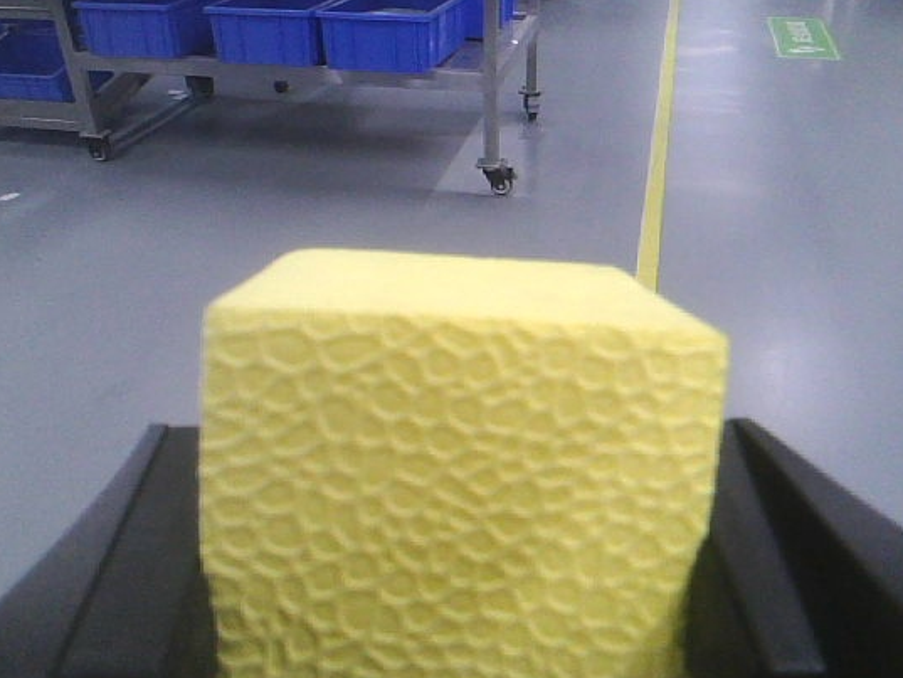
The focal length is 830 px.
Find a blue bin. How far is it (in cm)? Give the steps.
Position in the image: (389, 27)
Edges: (321, 26), (462, 31)
Apparent size = sqrt((462 - 321)^2 + (31 - 26)^2) = 141 px
Physical size ≈ 43.6 cm
Depth = focal length * physical size / apparent size = 830 * 43.6 / 141 = 256.7 cm
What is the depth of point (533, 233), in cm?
233.0
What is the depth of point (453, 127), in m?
3.050
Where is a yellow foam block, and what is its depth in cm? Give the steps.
Position in the image: (459, 448)
Edges: (200, 466), (713, 466)
Apparent size = 713 - 200 = 513 px
Physical size ≈ 5.2 cm
Depth = focal length * physical size / apparent size = 830 * 5.2 / 513 = 8.4 cm
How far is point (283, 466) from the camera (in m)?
0.083
